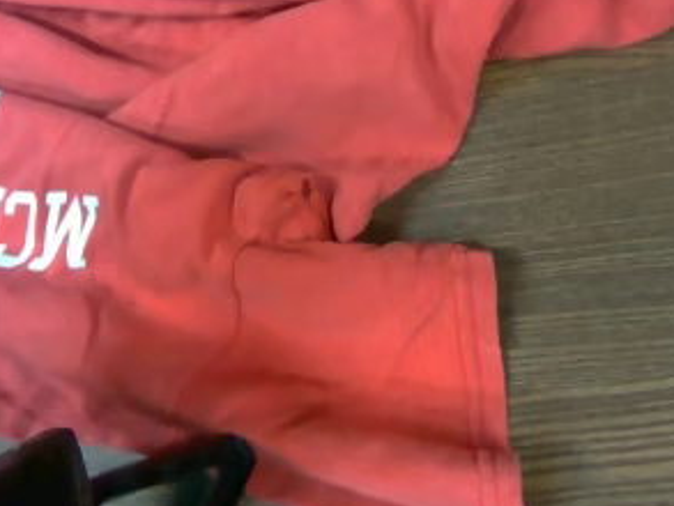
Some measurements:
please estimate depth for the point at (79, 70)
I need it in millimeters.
Around 349 mm.
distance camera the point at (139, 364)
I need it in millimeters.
Depth: 329 mm.
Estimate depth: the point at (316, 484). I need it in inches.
Its depth is about 12.0 in.
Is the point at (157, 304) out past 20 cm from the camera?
Yes.
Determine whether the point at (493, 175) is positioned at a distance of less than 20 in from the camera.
Yes.
